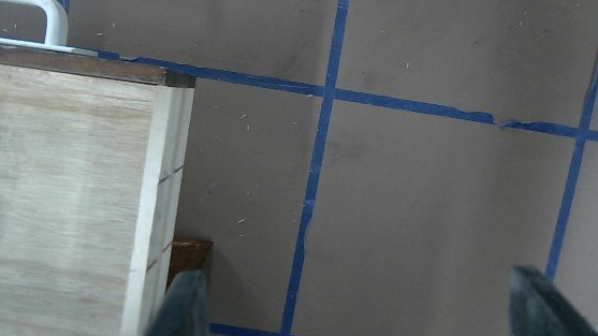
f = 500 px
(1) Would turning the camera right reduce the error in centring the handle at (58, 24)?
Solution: No
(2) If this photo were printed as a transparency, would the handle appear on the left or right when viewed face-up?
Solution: Left
